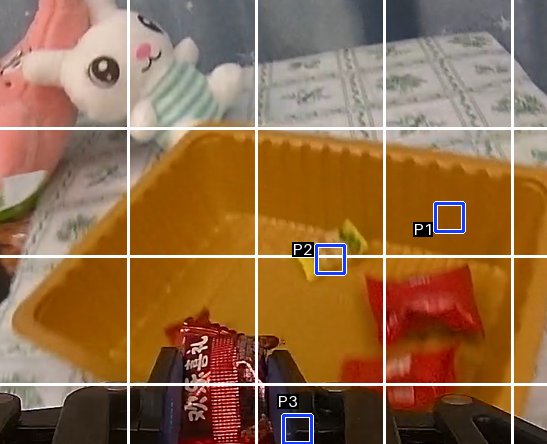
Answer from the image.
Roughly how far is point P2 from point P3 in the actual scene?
~26.9 cm
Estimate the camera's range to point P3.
~9.4 cm
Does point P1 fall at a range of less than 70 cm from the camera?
yes
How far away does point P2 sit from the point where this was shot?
~36.0 cm
